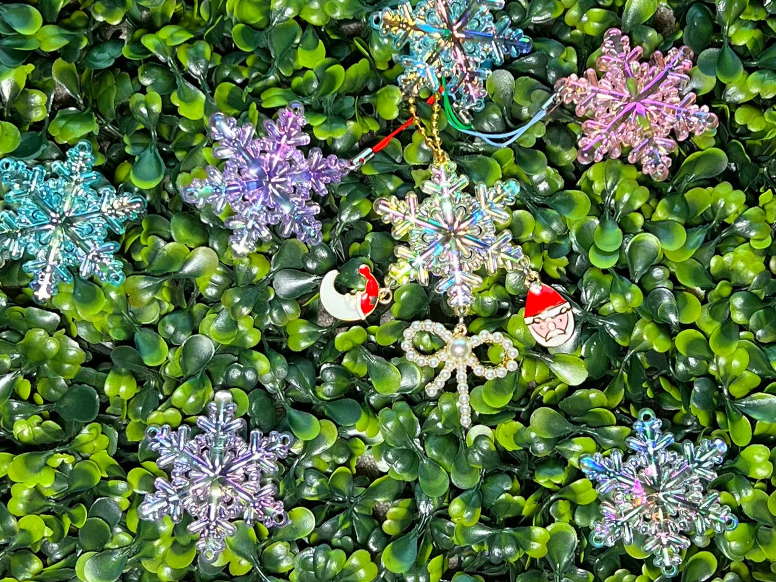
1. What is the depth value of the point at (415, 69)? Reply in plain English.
The point at (415, 69) appears at a camera distance of 0.308 meters.
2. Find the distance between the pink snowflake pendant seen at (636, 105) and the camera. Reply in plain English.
The pink snowflake pendant seen at (636, 105) sits 0.306 meters from the camera.
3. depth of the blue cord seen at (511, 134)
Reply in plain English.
The blue cord seen at (511, 134) appears at a camera distance of 0.310 meters.
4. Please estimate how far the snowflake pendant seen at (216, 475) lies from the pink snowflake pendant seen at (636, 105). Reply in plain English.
In the real scene, the snowflake pendant seen at (216, 475) and the pink snowflake pendant seen at (636, 105) are separated by 0.148 meters, point to point.
